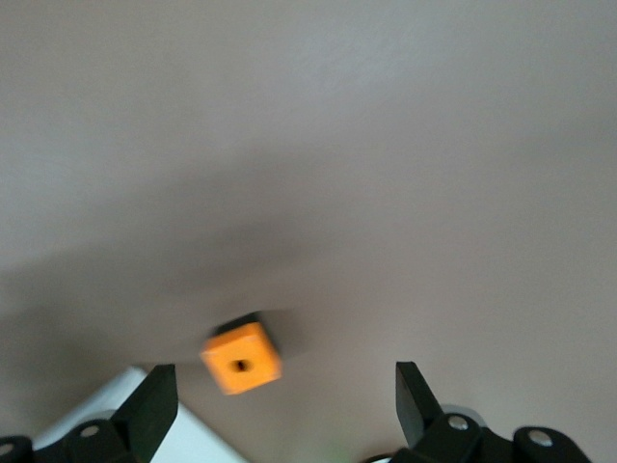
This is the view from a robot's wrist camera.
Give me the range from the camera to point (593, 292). approximately 55.4cm
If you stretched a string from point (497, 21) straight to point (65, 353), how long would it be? approximately 74.0cm
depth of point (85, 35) approximately 42.4cm
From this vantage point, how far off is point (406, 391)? approximately 13.6cm
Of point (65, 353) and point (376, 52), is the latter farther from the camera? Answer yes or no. no
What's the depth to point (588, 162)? approximately 49.0cm
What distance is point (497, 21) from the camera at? approximately 43.3cm
